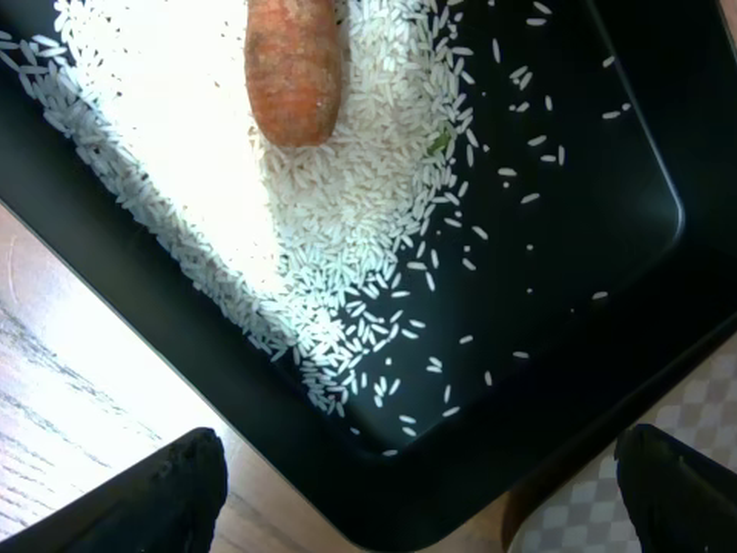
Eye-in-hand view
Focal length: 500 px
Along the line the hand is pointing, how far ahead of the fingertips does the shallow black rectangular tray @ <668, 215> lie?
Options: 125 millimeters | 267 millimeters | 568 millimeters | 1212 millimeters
125 millimeters

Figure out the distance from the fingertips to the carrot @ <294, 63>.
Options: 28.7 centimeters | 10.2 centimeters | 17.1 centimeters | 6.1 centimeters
10.2 centimeters

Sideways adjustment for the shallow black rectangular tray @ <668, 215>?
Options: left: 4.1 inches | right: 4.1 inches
right: 4.1 inches

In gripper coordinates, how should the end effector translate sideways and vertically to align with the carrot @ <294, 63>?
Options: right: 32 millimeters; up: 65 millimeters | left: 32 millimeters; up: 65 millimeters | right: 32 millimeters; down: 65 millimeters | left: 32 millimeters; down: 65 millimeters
left: 32 millimeters; up: 65 millimeters

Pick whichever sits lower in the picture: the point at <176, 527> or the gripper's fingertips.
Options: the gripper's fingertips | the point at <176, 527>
the point at <176, 527>

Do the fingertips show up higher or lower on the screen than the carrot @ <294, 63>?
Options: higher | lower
lower

